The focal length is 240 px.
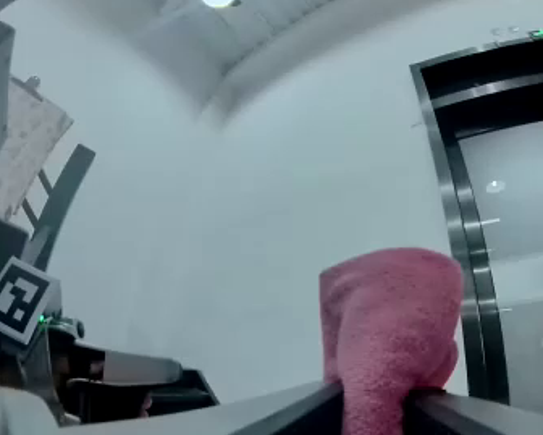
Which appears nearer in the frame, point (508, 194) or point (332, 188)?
point (508, 194)

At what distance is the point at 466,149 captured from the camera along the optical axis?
1251 millimetres

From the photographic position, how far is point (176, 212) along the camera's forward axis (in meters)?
3.435

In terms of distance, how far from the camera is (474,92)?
3.852 ft

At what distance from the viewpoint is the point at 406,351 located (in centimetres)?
7.4

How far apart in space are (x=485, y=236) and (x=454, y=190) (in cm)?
32.1

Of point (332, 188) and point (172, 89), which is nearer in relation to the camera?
point (332, 188)

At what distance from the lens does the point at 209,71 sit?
436.5 centimetres

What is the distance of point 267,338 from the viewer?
1474 mm

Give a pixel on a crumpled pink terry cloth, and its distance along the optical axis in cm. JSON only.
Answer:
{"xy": [385, 337], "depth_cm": 8.0}

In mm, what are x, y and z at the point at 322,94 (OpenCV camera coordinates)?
(453, -1296, 2469)

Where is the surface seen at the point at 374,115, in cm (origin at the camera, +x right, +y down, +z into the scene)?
(74.1, -82.8, 176.1)

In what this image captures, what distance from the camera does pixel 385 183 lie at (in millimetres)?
1362

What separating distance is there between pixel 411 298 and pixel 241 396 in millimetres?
1787

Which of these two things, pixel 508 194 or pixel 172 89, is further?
pixel 172 89

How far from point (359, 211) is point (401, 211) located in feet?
0.890

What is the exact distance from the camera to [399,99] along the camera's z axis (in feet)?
5.451

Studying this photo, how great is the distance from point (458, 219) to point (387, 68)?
1.821 meters
